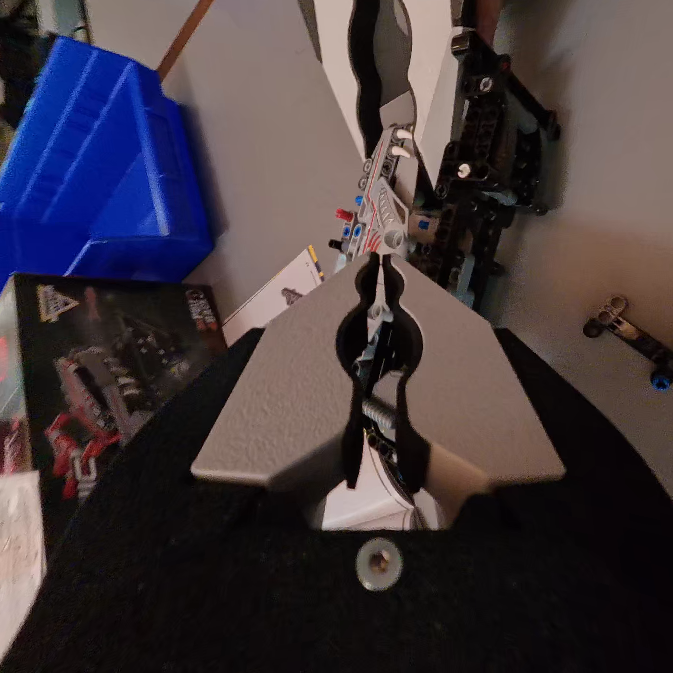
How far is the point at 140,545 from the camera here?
63 mm

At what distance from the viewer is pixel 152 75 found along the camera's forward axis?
15.15 inches

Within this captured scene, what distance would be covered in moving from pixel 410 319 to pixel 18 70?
743 millimetres

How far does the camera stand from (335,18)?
0.520 ft

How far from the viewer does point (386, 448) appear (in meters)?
0.20

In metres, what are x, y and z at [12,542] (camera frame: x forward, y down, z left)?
(0.265, 0.116, 0.183)

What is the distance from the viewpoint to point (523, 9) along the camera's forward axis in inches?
7.11

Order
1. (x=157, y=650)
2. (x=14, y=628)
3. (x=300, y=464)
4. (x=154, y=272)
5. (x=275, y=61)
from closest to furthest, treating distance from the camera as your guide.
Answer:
1. (x=157, y=650)
2. (x=300, y=464)
3. (x=14, y=628)
4. (x=275, y=61)
5. (x=154, y=272)

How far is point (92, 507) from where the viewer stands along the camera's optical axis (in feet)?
0.22

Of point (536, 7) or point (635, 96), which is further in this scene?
point (536, 7)

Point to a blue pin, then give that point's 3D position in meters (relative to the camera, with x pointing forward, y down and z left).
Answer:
(661, 381), at (0.145, 0.018, -0.134)

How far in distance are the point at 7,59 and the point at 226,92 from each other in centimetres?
42.6

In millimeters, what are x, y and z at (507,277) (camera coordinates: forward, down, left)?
(197, -33, -94)

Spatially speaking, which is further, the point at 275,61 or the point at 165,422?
the point at 275,61

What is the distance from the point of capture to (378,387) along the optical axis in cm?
19.4

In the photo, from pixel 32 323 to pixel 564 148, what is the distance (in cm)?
33.4

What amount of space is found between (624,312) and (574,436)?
132 mm

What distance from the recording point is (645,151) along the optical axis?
15.1 centimetres
